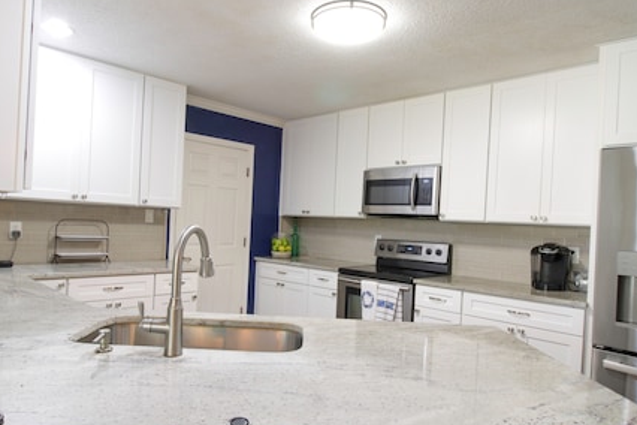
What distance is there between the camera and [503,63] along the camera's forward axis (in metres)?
3.08

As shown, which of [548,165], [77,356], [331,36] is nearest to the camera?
[77,356]

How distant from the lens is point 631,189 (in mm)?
2494

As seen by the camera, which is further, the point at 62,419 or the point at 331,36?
the point at 331,36

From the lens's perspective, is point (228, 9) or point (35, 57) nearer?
point (35, 57)

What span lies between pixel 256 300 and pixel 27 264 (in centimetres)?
218

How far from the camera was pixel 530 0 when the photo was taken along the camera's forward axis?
2.26 m

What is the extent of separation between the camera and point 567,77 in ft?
10.1

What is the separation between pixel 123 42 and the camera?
2.88 metres

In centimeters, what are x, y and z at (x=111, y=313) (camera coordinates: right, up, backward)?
(-79, -39, -161)

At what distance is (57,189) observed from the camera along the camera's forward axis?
3.00 meters

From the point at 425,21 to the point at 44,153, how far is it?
8.45 feet

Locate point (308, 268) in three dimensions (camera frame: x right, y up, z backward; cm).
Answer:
(-10, -54, -416)

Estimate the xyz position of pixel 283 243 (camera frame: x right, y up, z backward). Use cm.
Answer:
(-39, -34, -478)

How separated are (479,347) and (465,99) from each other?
262cm

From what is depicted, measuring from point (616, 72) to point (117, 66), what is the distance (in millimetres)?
3308

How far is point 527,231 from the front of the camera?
3529 mm

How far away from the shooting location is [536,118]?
3.21m

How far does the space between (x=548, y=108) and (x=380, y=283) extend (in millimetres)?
1725

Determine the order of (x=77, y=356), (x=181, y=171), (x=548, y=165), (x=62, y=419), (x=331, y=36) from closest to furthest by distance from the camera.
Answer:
1. (x=62, y=419)
2. (x=77, y=356)
3. (x=331, y=36)
4. (x=548, y=165)
5. (x=181, y=171)

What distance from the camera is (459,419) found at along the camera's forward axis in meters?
0.85

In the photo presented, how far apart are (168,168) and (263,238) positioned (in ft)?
4.94

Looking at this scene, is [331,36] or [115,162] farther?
[115,162]
